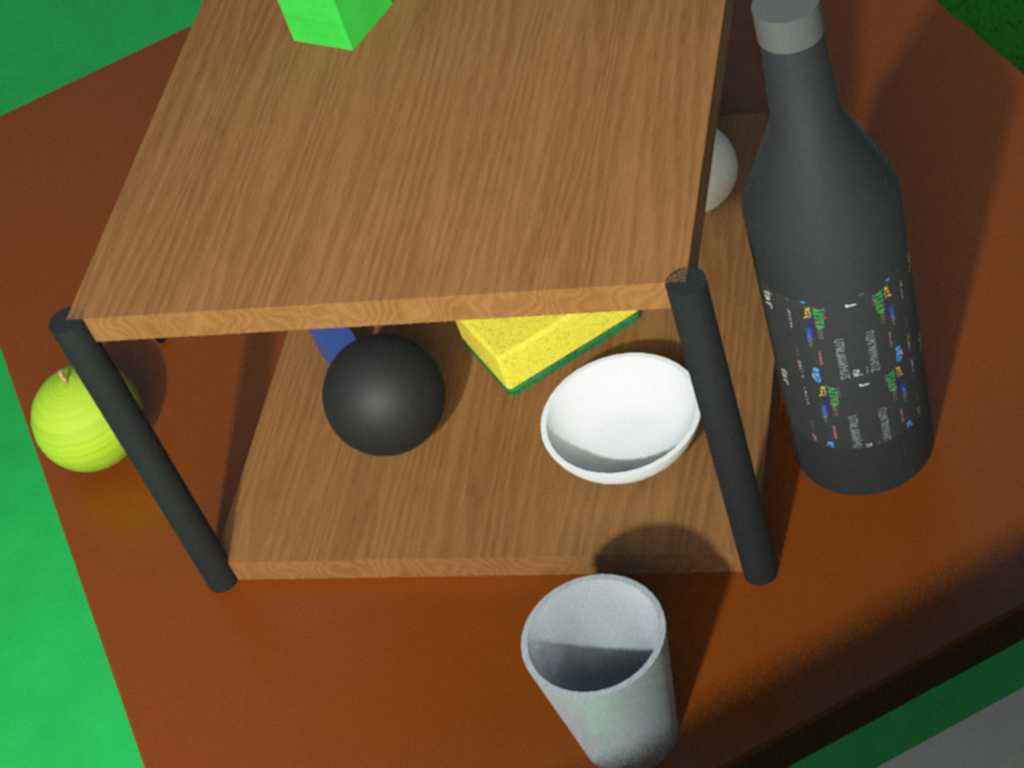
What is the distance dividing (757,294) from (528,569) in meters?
0.220

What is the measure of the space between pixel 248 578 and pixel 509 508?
160 mm

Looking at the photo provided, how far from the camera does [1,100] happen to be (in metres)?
2.738

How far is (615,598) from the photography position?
3.003 ft

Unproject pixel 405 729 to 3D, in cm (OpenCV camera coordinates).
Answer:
(-5.6, 18.1, 98.5)

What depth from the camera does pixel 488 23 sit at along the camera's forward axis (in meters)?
1.010

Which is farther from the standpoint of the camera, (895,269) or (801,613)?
(801,613)

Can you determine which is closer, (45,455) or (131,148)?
(45,455)

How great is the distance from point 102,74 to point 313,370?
0.435 meters

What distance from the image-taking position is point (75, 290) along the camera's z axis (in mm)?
1299

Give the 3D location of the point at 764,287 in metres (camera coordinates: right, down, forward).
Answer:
(0.124, -0.048, 0.928)

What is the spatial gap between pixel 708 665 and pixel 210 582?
0.969 ft

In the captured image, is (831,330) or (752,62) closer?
(831,330)

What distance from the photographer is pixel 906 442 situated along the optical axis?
0.991 metres

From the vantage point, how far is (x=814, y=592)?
97.9 cm

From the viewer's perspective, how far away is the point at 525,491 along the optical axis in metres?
1.052

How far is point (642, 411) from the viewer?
1.065 meters

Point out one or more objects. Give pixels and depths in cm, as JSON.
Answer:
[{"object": "ball", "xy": [383, 394], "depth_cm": 104.5}, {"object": "bottle", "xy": [833, 271], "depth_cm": 89.1}]
